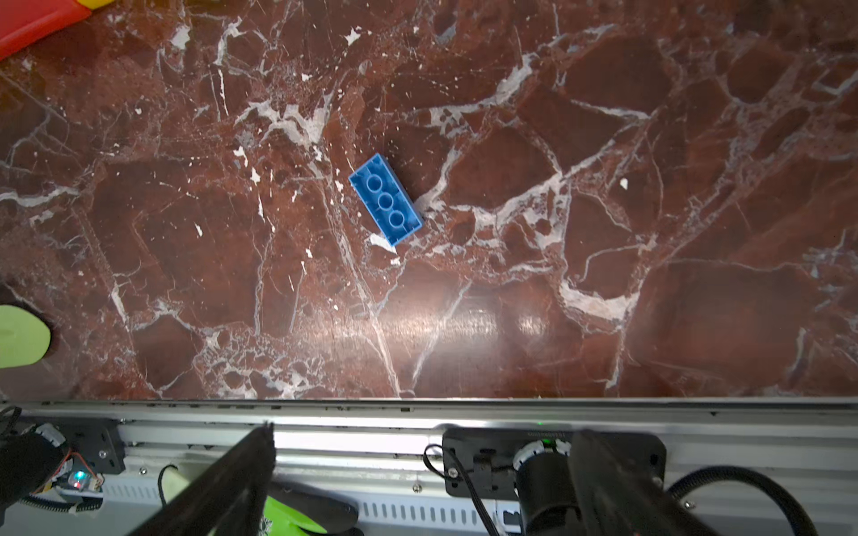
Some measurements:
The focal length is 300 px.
Looking at this frame, should the TCP go left to align with the blue lego at (382, 194)?

yes

What is the projected distance from the fingertips to the blue lego at (382, 194) along the approach direction?

~18.4cm

Up-down offset from the TCP line to the blue lego at (382, 194), per the wrist camera?

2.8cm up

